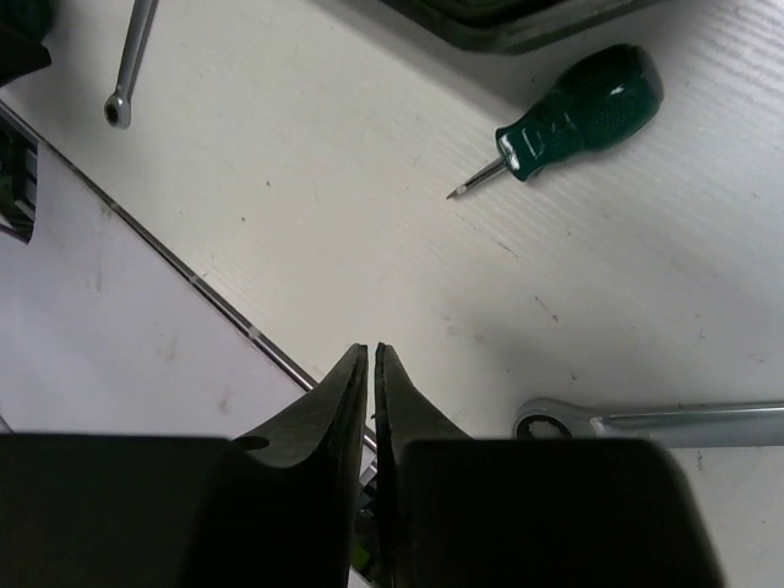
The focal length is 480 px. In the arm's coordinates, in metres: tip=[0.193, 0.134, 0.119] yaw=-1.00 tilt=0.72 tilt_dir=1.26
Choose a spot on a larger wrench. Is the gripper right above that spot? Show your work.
Larger wrench: at (662, 424)
Spot straight below the gripper: (489, 268)
Error right in the image ≈ 0.089 m
Error up in the image ≈ -0.061 m
Image right, in the arm's axes = (cos(yaw), sin(yaw)) = (cos(-1.00), sin(-1.00)) = (0.540, -0.841)
Image up, in the arm's axes = (-sin(yaw), cos(yaw)) = (0.841, 0.540)
Move = error right * image right + error up * image up = 0.089 * (0.540, -0.841) + (-0.061) * (0.841, 0.540) = (-0.003, -0.108) m
Goal = tip + move = (0.193, 0.134) + (-0.003, -0.108) = (0.190, 0.026) m
Distance to move = sqrt((-0.003)^2 + (-0.108)^2) = 0.108 m
Lined up (within 0.02 m)? 0.108 >= 0.02, so no
